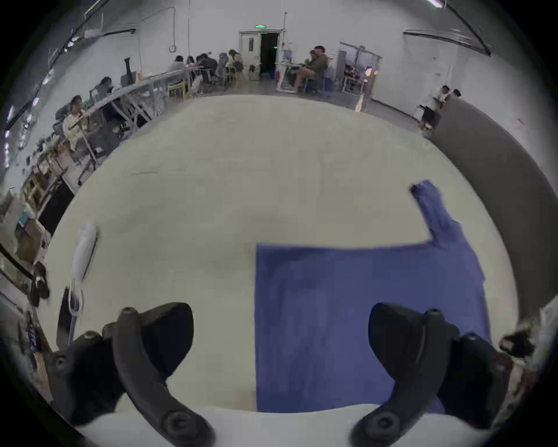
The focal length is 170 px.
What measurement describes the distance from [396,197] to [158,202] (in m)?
0.546

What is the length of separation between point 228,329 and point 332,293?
0.144 m

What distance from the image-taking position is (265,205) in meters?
0.291

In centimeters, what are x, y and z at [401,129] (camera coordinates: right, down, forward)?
(85.7, -65.8, 82.8)

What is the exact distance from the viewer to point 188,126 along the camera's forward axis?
507 mm

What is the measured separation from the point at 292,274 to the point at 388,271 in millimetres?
162

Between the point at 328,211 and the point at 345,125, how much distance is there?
550 millimetres

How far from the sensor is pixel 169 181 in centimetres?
31.6

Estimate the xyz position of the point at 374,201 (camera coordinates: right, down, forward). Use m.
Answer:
(0.210, -0.050, 0.325)

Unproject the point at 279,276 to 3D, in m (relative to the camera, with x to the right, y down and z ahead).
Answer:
(0.000, 0.072, 0.218)

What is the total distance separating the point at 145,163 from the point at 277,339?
54.1 centimetres

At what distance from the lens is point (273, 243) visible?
0.813ft

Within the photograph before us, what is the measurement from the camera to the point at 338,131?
0.540m

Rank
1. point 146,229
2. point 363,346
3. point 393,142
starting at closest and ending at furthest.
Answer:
point 363,346 < point 146,229 < point 393,142

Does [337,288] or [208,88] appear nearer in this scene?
[337,288]

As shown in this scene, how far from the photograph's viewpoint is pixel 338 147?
45.5cm

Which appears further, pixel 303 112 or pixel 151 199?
pixel 303 112

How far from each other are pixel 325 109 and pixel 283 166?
0.680 metres

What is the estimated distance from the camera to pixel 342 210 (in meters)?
0.298

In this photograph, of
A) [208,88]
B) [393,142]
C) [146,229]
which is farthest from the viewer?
[208,88]

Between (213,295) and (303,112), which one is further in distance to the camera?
(303,112)

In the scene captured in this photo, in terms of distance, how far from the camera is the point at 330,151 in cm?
43.0

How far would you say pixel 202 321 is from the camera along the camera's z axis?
17.2cm
